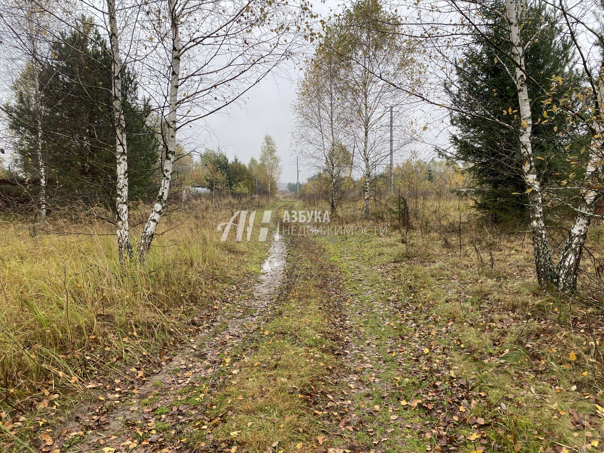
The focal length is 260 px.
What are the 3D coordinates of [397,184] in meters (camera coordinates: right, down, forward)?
(8.20, -3.59, 22.45)

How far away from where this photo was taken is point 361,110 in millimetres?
13211

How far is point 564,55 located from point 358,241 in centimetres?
806

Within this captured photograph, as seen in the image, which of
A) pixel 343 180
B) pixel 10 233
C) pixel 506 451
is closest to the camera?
pixel 506 451

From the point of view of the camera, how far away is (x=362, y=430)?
2686mm

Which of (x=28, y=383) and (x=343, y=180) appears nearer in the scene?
(x=28, y=383)

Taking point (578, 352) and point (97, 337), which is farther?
point (97, 337)

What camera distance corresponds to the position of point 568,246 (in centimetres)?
404

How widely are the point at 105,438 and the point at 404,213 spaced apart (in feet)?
34.8

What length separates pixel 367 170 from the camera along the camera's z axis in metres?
13.3

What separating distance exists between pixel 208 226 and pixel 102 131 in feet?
13.9

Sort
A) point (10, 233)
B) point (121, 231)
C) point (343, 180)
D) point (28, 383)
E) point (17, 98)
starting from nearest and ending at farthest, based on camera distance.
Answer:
point (28, 383) < point (121, 231) < point (10, 233) < point (17, 98) < point (343, 180)

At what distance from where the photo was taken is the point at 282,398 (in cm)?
296

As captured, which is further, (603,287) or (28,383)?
(603,287)

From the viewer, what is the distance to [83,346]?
341cm

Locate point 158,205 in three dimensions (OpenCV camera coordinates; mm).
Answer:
(-2812, -409, 5090)

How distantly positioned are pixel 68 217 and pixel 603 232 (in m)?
13.5

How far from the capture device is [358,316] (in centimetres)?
503

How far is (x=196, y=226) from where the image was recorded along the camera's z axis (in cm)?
938

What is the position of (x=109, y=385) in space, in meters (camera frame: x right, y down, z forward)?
(-2.31, 1.91, 3.12)

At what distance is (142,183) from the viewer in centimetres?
1223

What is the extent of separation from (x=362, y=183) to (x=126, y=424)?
19796mm

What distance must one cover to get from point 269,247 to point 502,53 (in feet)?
30.7
